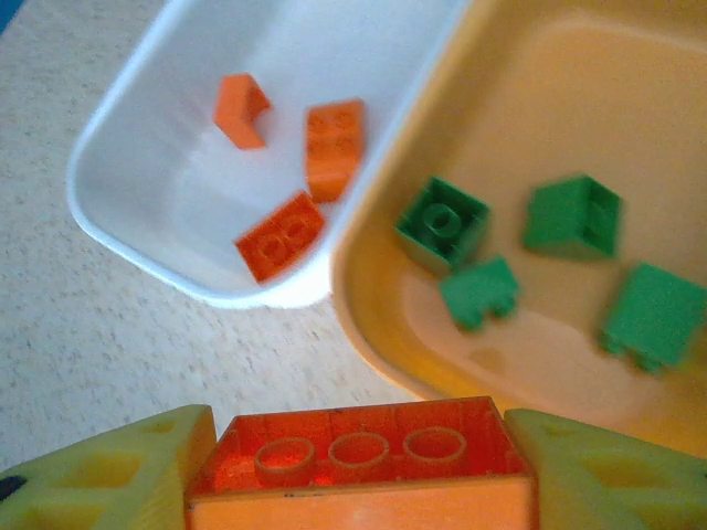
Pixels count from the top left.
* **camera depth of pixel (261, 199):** 26.6 cm.
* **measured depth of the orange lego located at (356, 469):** 7.8 cm.
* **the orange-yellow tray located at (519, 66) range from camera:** 23.6 cm.
